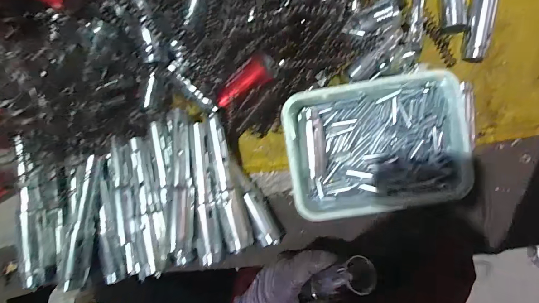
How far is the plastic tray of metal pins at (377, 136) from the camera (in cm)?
30.6
